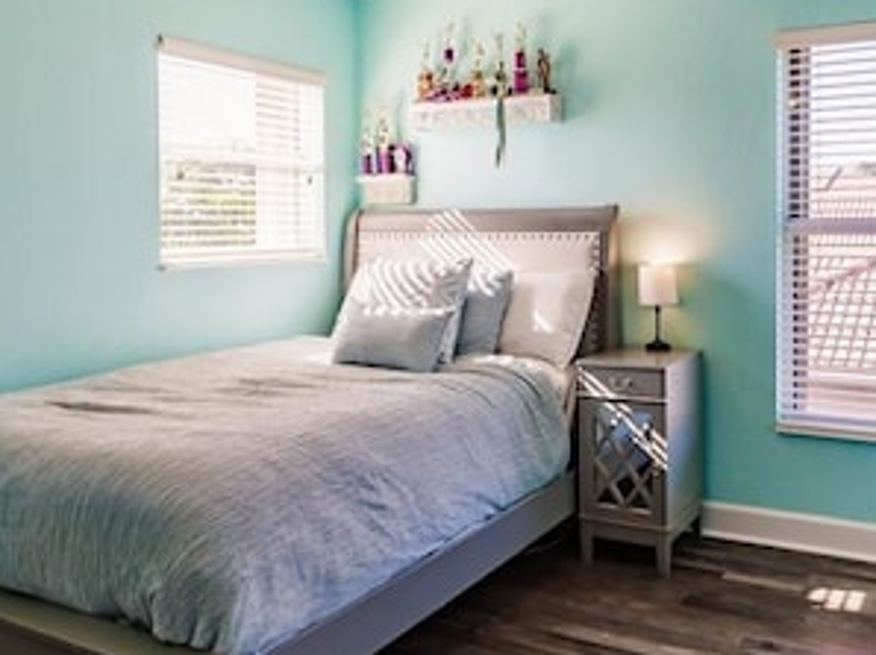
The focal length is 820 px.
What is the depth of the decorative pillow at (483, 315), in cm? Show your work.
Edges: (494, 266), (476, 355)
Real size ≈ 39.4 cm
Apparent size = sqrt((494 - 476)^2 + (355 - 266)^2) = 91 px
Distance = focal length * real size / apparent size = 820 * 39.4 / 91 = 355.0 cm
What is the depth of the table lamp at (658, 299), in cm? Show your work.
Edges: (657, 262), (657, 352)
Real size ≈ 38.3 cm
Apparent size = 352 - 262 = 90 px
Distance = focal length * real size / apparent size = 820 * 38.3 / 90 = 349.0 cm
